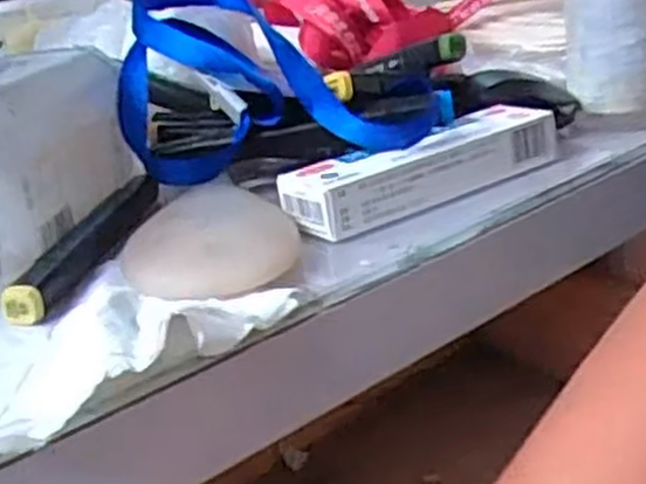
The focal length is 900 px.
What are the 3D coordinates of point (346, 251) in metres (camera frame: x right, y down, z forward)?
(0.009, 0.004, 0.340)

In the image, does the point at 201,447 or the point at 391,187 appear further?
the point at 391,187

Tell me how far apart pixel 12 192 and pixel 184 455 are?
0.11 metres

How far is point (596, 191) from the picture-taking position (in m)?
0.41

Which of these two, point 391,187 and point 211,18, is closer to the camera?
point 391,187

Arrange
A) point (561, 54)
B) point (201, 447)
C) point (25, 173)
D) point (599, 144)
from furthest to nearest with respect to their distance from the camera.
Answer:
point (561, 54), point (599, 144), point (25, 173), point (201, 447)

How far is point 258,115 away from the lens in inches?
15.63

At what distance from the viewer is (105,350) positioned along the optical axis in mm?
256

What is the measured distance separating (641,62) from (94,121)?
0.830 feet

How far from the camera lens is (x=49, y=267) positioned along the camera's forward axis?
0.31m

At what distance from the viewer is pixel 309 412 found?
31.1cm

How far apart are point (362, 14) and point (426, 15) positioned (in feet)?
0.12

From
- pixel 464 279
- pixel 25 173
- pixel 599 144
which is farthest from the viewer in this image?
pixel 599 144

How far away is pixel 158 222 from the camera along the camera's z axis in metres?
0.34

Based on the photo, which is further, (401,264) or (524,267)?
(524,267)

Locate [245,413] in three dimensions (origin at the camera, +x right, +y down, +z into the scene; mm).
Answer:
(-26, 56, 294)

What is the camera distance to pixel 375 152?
37.1 cm

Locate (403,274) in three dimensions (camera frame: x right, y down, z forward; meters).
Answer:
(0.029, 0.012, 0.329)

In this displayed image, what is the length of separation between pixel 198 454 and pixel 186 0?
0.28m

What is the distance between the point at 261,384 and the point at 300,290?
34 mm

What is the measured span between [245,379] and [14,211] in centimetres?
10.1

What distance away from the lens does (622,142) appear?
1.431 feet

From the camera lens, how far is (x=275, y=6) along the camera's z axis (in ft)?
1.76
